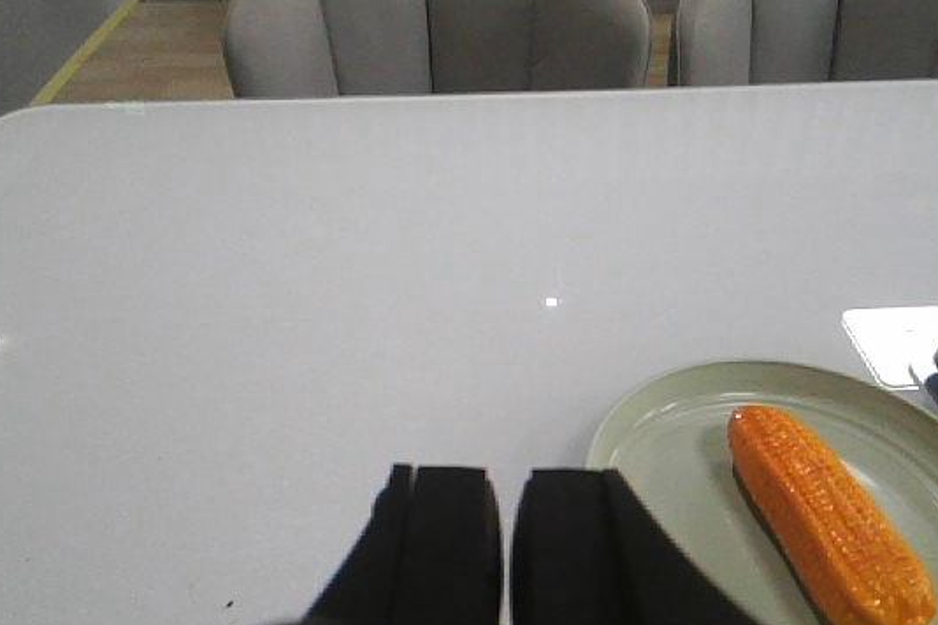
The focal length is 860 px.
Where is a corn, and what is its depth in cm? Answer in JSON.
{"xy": [866, 580], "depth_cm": 34.4}
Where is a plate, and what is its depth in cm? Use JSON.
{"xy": [663, 436], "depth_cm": 45.0}
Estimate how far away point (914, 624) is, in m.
0.336
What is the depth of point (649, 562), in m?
0.087
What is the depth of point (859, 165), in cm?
72.3
